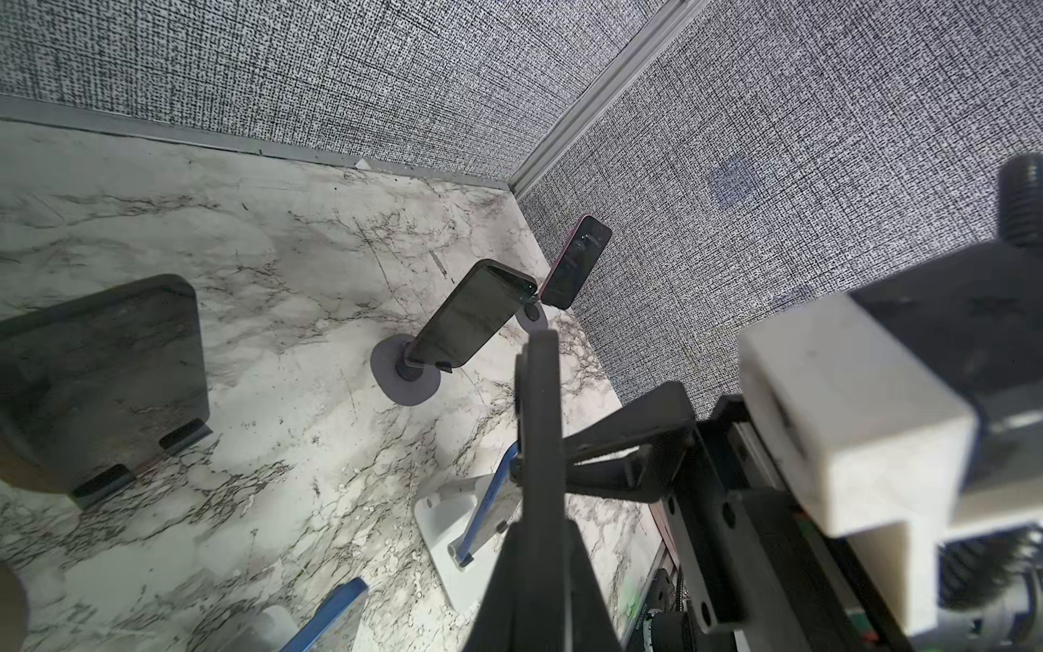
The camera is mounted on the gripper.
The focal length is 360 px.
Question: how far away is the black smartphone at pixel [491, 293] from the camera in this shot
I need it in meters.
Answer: 0.337

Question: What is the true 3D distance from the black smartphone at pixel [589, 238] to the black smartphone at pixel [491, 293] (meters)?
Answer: 0.278

